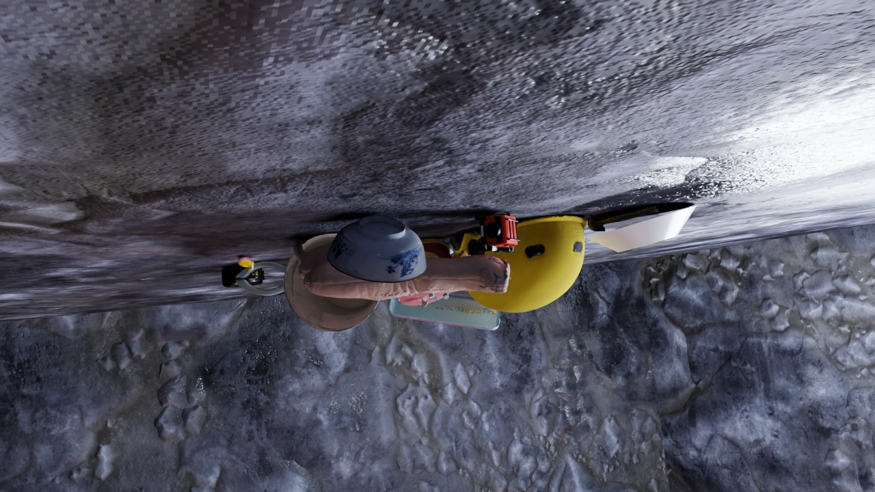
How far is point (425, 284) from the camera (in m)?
0.76
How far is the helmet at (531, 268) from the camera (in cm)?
102.1
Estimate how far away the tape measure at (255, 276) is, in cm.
118.3
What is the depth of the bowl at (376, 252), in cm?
70.9
